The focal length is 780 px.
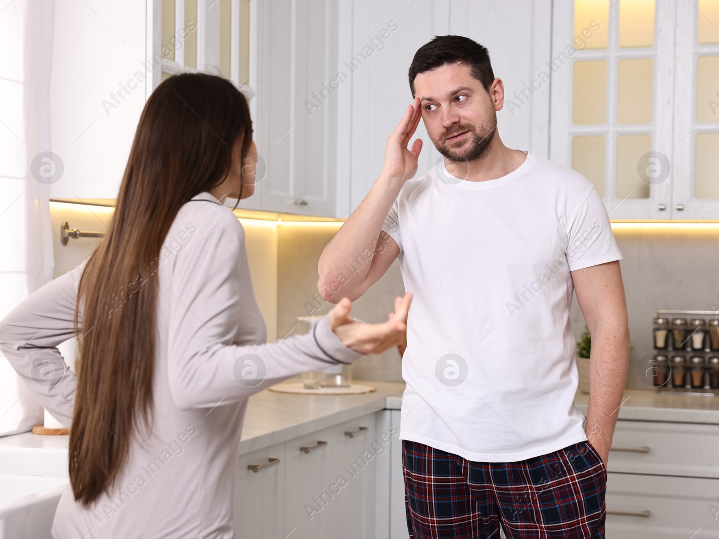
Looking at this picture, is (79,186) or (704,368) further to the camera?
(704,368)

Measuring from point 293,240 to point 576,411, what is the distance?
198 cm

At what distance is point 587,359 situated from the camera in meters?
2.71

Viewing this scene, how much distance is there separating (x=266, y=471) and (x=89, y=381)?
997mm

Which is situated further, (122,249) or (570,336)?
(570,336)

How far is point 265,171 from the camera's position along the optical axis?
2362mm

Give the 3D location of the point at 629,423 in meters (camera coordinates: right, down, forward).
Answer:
(0.85, 0.48, 2.46)

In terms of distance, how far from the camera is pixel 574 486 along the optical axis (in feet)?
4.52

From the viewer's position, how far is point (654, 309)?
2.92m

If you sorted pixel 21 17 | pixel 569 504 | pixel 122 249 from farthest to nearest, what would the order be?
pixel 21 17 > pixel 569 504 > pixel 122 249

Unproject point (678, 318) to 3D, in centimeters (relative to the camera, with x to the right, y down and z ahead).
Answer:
(116, 18, 286)

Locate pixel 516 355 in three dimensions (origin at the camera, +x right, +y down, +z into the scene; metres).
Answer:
(0.28, 0.15, 1.39)

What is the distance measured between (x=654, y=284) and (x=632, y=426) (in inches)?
26.5

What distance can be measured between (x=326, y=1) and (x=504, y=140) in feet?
2.65

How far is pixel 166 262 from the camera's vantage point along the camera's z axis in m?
0.89

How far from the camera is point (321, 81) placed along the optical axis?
108 inches

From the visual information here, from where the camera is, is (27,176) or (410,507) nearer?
(410,507)

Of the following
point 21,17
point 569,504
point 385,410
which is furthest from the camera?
point 385,410

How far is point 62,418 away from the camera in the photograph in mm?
1107

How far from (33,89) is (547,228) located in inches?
49.2

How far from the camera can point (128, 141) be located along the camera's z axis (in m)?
1.86

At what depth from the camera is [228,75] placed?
2145 millimetres

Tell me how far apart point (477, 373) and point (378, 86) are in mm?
1672
